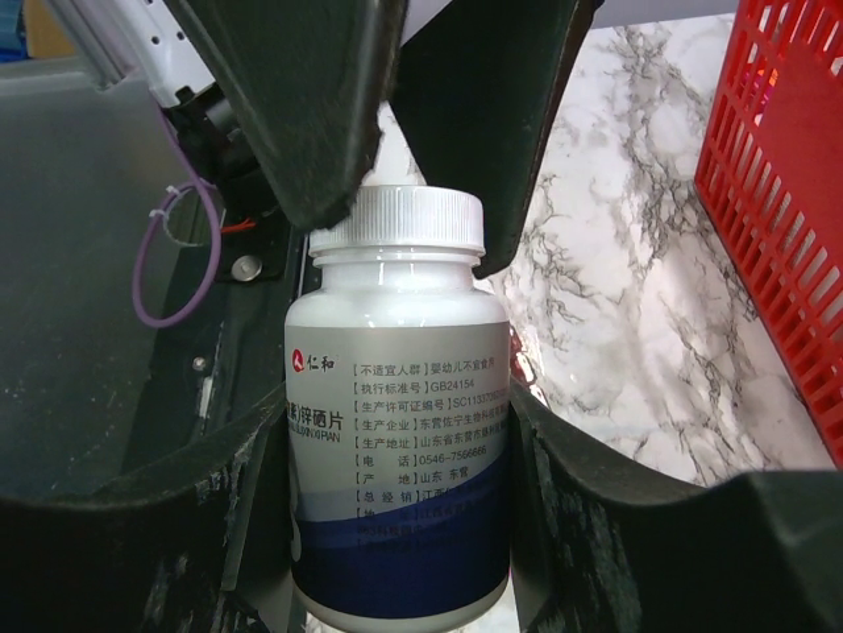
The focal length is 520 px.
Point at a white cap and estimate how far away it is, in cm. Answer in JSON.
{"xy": [402, 214], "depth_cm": 10.0}
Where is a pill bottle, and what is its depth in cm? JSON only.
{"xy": [399, 348], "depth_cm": 9.5}
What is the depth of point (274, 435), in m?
0.106
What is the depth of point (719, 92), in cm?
40.4
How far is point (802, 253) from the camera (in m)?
0.344
